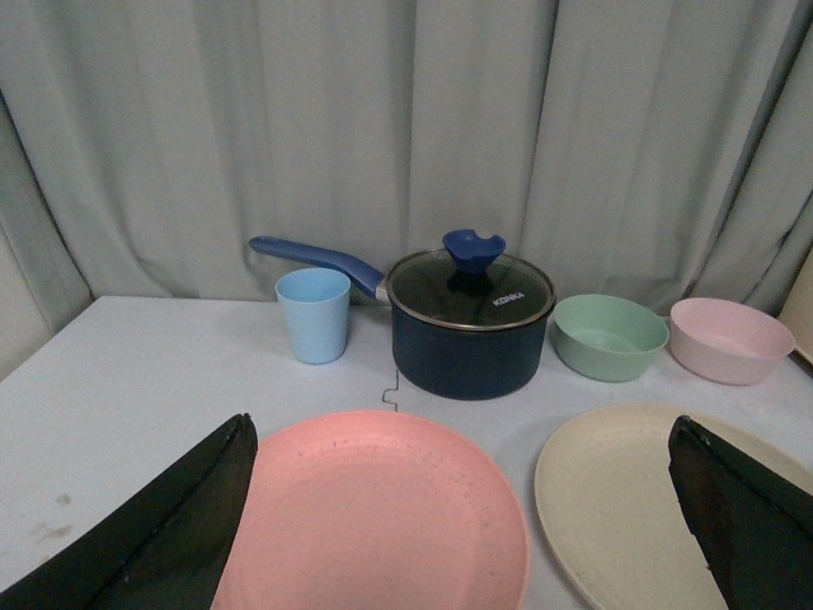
left or right from the jaws to the pink plate at pixel (376, 508)	left
the cream plate at pixel (614, 526) distance from viewpoint (centimetres)	37.0
the cream plate at pixel (614, 526) sideways distance from gripper (centimetres)	14.4 right
Fingers up or down in cam image for the pink plate at pixel (376, 508)	down
Up or down in image to aim the jaws at the cream plate at pixel (614, 526)	down
